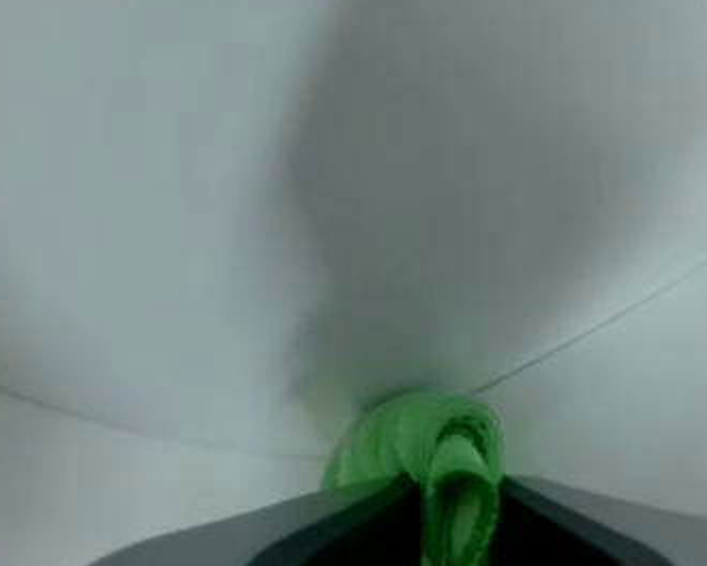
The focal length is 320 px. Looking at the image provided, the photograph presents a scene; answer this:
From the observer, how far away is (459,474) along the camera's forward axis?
0.295 ft

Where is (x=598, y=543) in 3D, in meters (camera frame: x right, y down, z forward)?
(0.047, 0.055, 0.041)

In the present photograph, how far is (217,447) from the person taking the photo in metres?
0.171

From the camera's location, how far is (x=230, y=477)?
168 millimetres

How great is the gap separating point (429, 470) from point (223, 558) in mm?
65

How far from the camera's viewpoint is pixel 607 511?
50 mm

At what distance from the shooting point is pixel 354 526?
2.74 inches

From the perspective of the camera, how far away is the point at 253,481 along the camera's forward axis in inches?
6.77

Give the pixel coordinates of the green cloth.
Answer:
(416, 462)

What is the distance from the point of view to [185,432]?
159 mm

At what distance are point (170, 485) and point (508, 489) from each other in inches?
6.64

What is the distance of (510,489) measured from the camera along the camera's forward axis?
76 millimetres

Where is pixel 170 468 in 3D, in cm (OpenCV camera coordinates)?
(-10.3, 9.4, 15.7)
